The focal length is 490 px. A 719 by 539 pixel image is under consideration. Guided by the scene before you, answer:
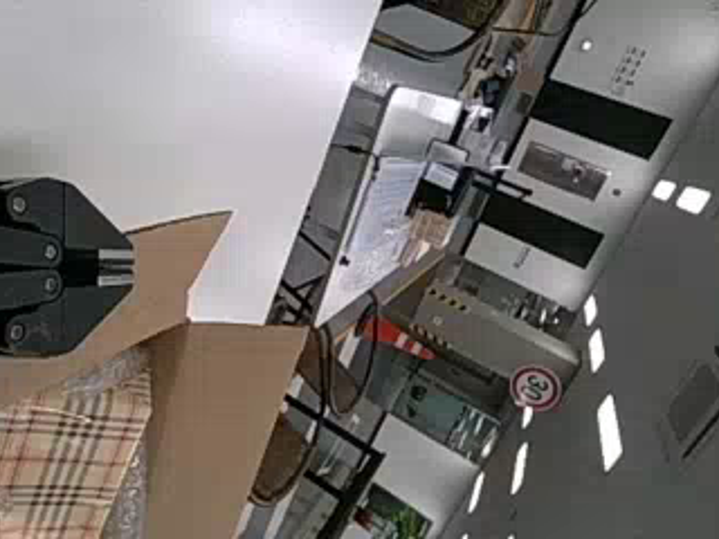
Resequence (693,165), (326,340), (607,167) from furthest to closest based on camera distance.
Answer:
(607,167)
(693,165)
(326,340)

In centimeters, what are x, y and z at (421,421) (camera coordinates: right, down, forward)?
(144.1, 358.9, 1161.2)

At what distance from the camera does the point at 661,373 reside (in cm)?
469.2

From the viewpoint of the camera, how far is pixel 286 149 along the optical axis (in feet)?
1.564

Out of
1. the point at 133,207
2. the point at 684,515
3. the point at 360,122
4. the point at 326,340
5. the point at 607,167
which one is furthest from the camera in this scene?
the point at 607,167

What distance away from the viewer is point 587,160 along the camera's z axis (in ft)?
31.292

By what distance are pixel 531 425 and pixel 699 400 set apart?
5.464 meters

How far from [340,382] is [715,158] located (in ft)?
21.920

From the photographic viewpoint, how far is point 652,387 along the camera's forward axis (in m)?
4.754

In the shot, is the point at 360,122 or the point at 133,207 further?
the point at 360,122

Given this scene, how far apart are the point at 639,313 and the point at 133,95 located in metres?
7.017

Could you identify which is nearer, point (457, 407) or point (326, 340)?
point (326, 340)

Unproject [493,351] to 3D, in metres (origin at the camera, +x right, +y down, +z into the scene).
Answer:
(2.225, 1.376, 8.308)

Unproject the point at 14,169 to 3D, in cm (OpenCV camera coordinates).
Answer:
(-18.8, -5.5, 25.1)

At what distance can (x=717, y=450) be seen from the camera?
3286mm

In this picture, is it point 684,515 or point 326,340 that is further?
point 684,515

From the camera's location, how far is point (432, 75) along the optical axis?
4.003 m

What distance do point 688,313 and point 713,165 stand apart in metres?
2.848

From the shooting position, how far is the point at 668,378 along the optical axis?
177.23 inches

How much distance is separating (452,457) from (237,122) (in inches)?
464.45

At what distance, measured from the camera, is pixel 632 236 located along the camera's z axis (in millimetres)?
8814

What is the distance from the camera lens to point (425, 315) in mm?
8609

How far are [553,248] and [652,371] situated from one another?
5.470 metres
